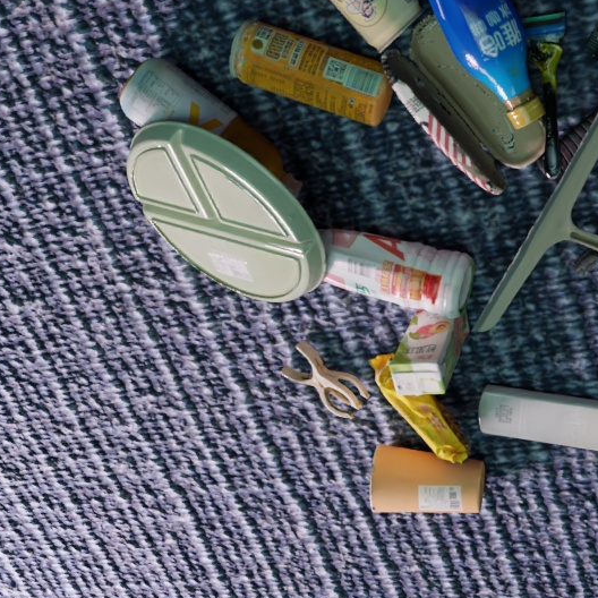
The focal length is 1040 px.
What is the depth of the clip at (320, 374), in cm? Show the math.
Opposite edges: (296, 346), (369, 398)
True size ≈ 10.0 cm
Apparent size = √((369 − 296)² + (398 − 346)²) = 90 px
Distance = focal length × true size / apparent size = 1040 × 10.0 / 90 = 115.6 cm
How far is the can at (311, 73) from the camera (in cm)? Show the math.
Opposite edges: (231, 45), (392, 98)
True size ≈ 15.7 cm
Apparent size = √((392 − 231)² + (98 − 45)²) = 169 px
Distance = focal length × true size / apparent size = 1040 × 15.7 / 169 = 96.6 cm
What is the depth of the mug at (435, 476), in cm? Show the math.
Opposite edges: (371, 478), (485, 479)
True size ≈ 12.9 cm
Apparent size = √((485 − 371)² + (479 − 478)²) = 114 px
Distance = focal length × true size / apparent size = 1040 × 12.9 / 114 = 117.7 cm
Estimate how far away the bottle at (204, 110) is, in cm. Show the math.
Opposite edges: (134, 71), (298, 193)
True size ≈ 20.0 cm
Apparent size = √((298 − 134)² + (193 − 71)²) = 204 px
Distance = focal length × true size / apparent size = 1040 × 20.0 / 204 = 102.0 cm
